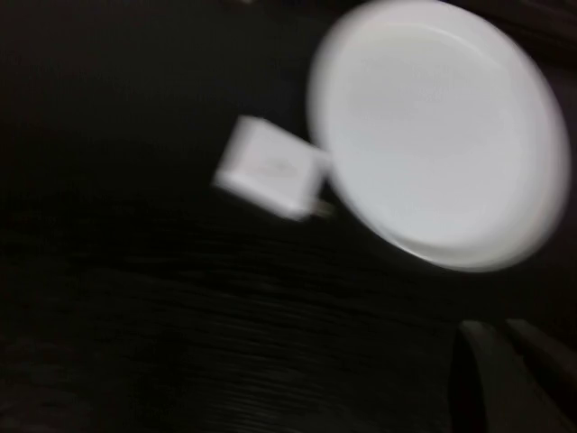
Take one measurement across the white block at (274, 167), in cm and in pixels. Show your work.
Real size: about 5.3 cm
Opposite edges: (257, 204), (290, 135)
Size in pixels = sqrt((290 - 257)^2 + (204 - 135)^2) = 76 px
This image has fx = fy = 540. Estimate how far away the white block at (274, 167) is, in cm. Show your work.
Depth = focal length * real size / size in pixels = 540 * 5.3 / 76 = 37.7 cm
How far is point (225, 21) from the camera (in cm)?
39.2
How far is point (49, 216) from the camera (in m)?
0.336
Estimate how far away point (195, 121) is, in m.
0.371
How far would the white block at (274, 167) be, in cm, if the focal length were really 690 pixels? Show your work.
Depth = focal length * real size / size in pixels = 690 * 5.3 / 76 = 48.1 cm
